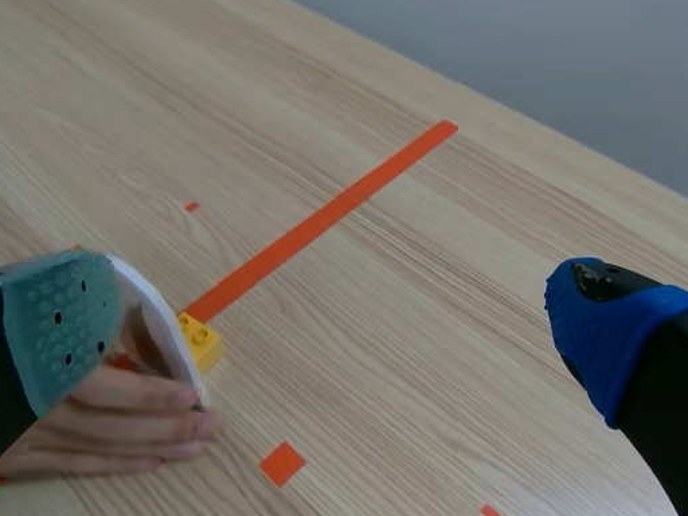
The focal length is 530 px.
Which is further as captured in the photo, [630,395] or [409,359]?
[409,359]

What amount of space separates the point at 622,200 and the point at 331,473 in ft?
1.083

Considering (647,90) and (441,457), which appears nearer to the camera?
(441,457)

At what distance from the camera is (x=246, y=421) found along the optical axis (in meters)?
0.316

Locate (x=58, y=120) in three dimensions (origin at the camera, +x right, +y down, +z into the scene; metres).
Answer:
(-0.255, -0.124, 0.486)

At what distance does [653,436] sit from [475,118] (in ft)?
1.494

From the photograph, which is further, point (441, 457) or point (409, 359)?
point (409, 359)

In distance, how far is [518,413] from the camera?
1.049 ft

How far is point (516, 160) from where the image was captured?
18.30 inches

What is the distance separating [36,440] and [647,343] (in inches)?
11.57

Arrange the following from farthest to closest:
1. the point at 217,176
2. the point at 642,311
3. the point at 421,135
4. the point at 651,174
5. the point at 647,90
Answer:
the point at 651,174 > the point at 647,90 > the point at 421,135 > the point at 217,176 > the point at 642,311

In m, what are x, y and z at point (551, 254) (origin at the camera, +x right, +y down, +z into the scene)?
(0.161, -0.003, 0.397)

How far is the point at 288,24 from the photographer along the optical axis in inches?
23.46

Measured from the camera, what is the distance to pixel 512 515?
0.931 feet

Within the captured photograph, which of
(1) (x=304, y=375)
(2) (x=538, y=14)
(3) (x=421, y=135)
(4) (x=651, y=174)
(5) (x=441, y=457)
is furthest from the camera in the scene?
(4) (x=651, y=174)

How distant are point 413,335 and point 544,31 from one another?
75.1cm

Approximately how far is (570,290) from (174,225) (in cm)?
35.8

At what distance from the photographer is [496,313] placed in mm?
364

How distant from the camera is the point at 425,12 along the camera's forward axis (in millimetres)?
873

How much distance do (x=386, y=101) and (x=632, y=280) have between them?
454mm

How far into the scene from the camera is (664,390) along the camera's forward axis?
0.078m

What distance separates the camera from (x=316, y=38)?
580 mm

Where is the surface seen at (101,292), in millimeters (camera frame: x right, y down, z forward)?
(-47, 7, 105)
